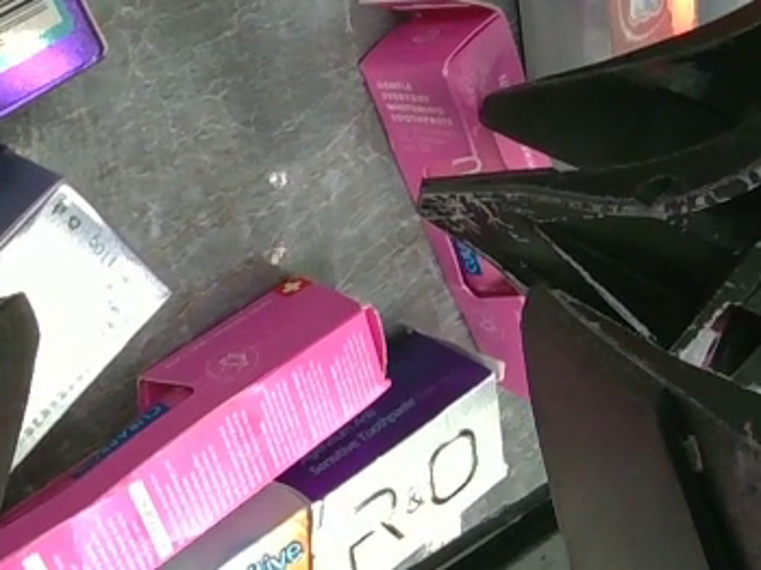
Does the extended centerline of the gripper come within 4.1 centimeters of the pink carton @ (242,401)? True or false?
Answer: false
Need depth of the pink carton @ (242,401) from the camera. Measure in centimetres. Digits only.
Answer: 23.4
